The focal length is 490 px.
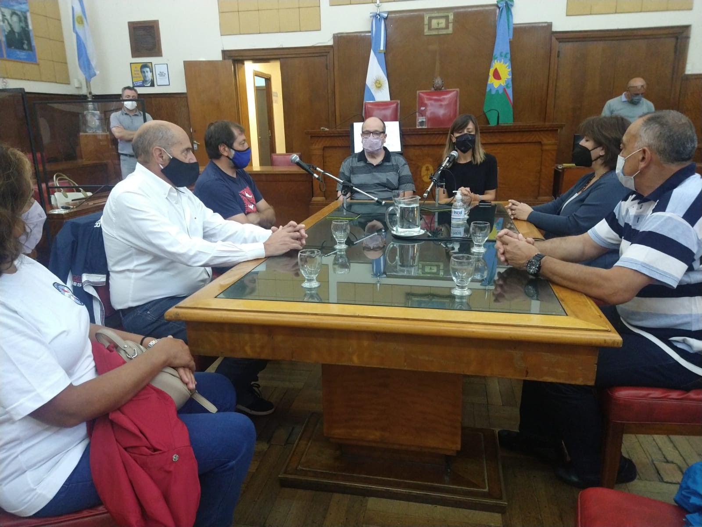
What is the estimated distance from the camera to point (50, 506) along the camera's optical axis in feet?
3.08

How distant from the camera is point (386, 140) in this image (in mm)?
3926

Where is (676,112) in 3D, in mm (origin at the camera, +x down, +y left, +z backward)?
(-422, -908, -1359)

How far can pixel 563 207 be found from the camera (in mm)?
2254

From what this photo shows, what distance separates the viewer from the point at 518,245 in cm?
142

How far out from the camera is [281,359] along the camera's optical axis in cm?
116

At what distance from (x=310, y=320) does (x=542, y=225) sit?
141 cm

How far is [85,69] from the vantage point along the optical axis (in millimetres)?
6590

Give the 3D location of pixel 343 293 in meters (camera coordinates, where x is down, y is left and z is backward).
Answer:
(0.08, 0.02, -1.27)

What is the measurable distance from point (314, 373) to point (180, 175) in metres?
1.11

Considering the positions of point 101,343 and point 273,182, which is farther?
point 273,182

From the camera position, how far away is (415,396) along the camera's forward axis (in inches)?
58.2

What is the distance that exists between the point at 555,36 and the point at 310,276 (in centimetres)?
583

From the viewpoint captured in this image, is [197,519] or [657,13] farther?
[657,13]

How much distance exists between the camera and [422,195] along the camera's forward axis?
13.5 feet

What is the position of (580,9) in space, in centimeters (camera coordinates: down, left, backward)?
(-298, -269, -572)

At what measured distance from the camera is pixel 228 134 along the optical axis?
253cm

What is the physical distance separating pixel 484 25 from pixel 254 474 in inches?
230

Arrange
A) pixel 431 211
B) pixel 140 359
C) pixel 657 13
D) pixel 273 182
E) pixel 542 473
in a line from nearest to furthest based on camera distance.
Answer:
pixel 140 359 < pixel 542 473 < pixel 431 211 < pixel 273 182 < pixel 657 13

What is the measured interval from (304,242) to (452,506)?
0.99 meters

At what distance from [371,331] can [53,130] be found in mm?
5645

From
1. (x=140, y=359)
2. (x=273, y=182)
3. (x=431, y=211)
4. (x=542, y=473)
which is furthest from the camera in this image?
(x=273, y=182)

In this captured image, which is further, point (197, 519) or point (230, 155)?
point (230, 155)
